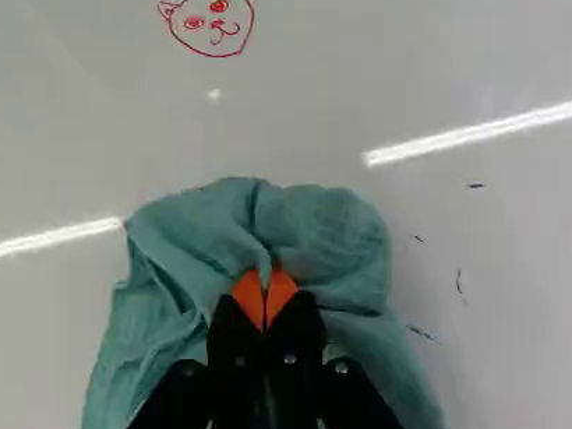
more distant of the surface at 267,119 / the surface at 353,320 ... surface at 267,119
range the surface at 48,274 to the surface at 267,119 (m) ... 0.198
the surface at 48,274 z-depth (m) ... 0.227
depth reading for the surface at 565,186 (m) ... 0.229
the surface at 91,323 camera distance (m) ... 0.215
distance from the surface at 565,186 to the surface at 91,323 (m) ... 0.328
